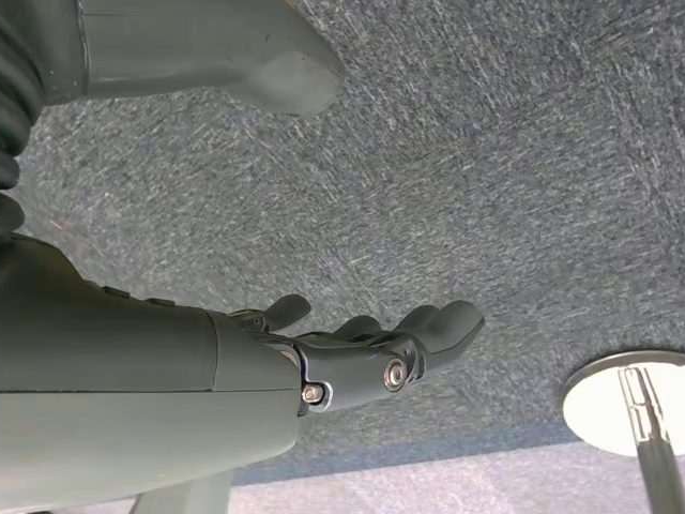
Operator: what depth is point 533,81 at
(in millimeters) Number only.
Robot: 575
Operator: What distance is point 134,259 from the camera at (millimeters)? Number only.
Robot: 948
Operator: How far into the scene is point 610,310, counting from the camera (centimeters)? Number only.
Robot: 76.3
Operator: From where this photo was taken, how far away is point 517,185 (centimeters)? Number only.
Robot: 66.5
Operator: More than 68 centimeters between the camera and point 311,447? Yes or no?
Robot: yes
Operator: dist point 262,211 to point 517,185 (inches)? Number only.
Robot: 16.3
